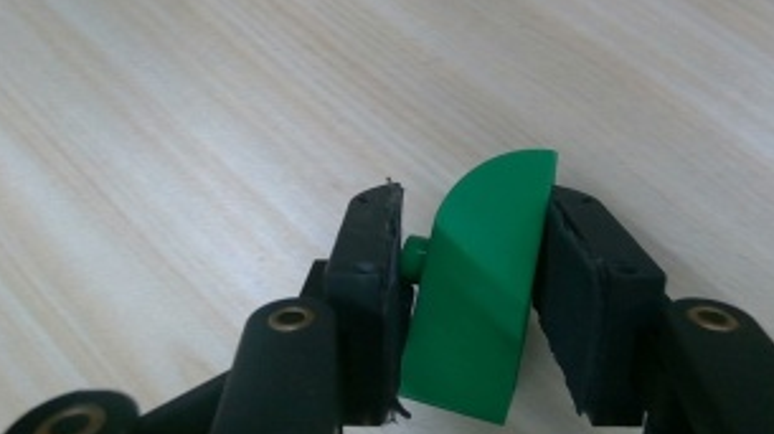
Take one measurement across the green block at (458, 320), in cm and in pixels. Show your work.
Actual size ≈ 4.2 cm
Endpoints: (442, 407), (488, 163)
Size in pixels = sqrt((488 - 442)^2 + (407 - 163)^2) = 248 px
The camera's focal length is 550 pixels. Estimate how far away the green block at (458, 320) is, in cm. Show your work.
Distance from the camera = focal length * actual size / size in pixels = 550 * 4.2 / 248 = 9.3 cm
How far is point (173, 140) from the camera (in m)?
0.15
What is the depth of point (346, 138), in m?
0.14
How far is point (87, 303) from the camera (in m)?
0.14
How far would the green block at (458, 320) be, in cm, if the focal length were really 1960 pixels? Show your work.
Distance from the camera = focal length * actual size / size in pixels = 1960 * 4.2 / 248 = 33.2 cm
